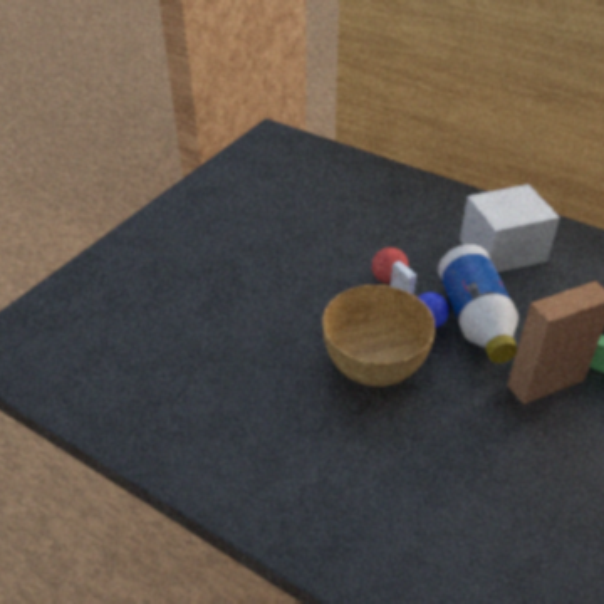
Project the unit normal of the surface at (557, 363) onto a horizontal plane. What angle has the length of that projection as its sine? 90°
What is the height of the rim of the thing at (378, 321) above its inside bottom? 4.3 cm
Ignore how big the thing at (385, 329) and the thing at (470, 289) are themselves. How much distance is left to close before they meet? 3.7 cm
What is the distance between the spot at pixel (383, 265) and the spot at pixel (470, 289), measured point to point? 11.1 cm
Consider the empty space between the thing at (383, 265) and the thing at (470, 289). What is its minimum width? 3.5 cm
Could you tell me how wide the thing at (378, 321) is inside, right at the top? 11.3 cm
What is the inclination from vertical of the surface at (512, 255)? 0°
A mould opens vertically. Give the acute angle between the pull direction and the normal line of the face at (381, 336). 0°
